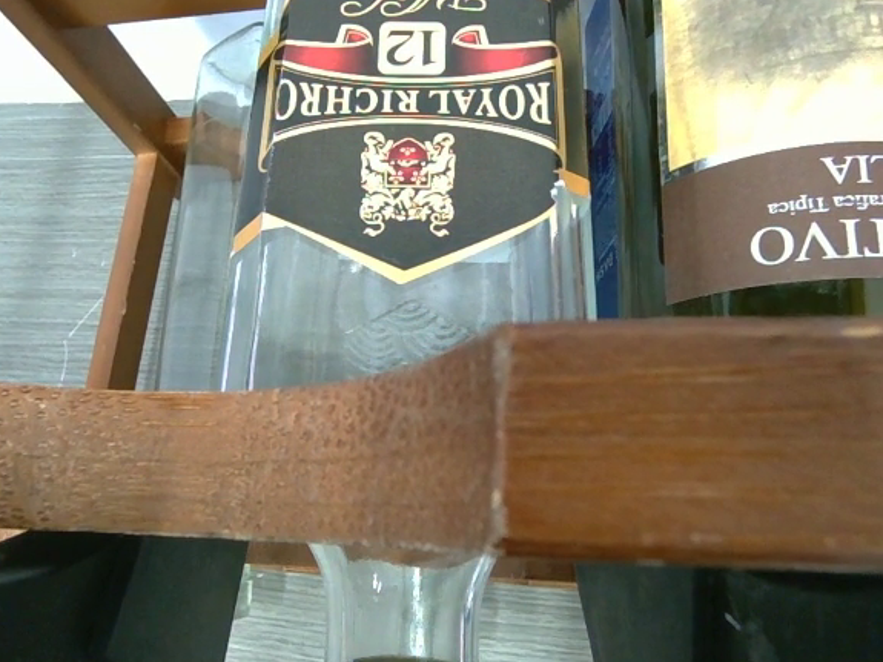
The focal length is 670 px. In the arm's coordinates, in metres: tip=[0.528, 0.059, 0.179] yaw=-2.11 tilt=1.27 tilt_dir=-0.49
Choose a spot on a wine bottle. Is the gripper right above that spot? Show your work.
Wine bottle: at (828, 221)
Where the gripper would land: (407, 440)
Offset right in the image ≈ 0.086 m
Offset up in the image ≈ 0.033 m
Image right, in the arm's axes = (cos(yaw), sin(yaw)) = (cos(-2.11), sin(-2.11)) = (-0.513, -0.858)
Image up, in the arm's axes = (-sin(yaw), cos(yaw)) = (0.858, -0.513)
Move = offset right × image right + offset up × image up = 0.086 × (-0.513, -0.858) + 0.033 × (0.858, -0.513) = (-0.016, -0.091) m
Goal = tip + move = (0.528, 0.059) + (-0.016, -0.091) = (0.512, -0.032) m
Length of the move = √((-0.016)² + (-0.091)²) = 0.092 m
Lined up (within 0.02 m)? 0.092 ≥ 0.02, so no
